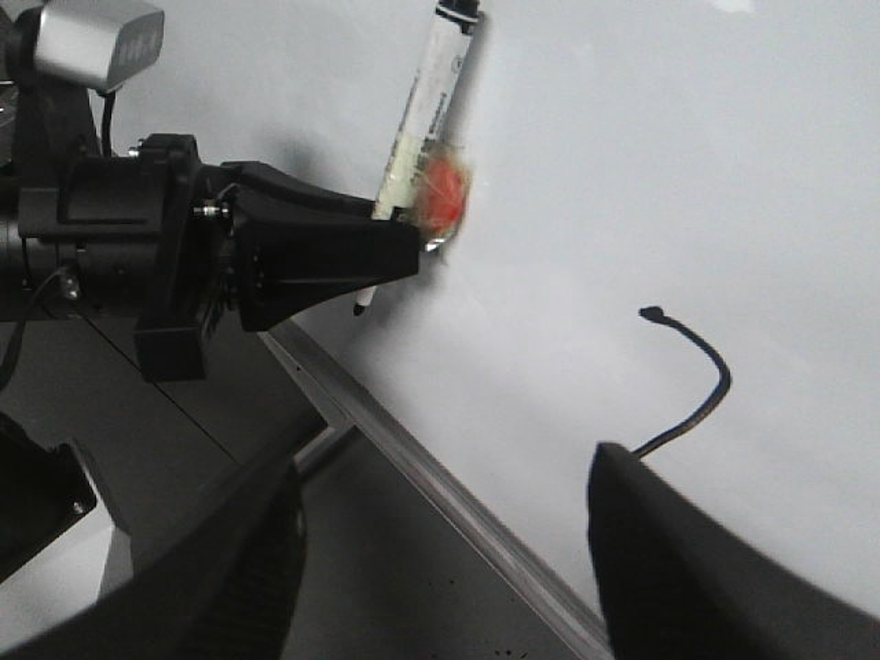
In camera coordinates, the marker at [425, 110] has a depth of 10.0 inches.
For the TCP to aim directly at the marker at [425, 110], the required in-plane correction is 0.2 inches left and 2.1 inches up.
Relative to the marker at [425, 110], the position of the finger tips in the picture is lower.
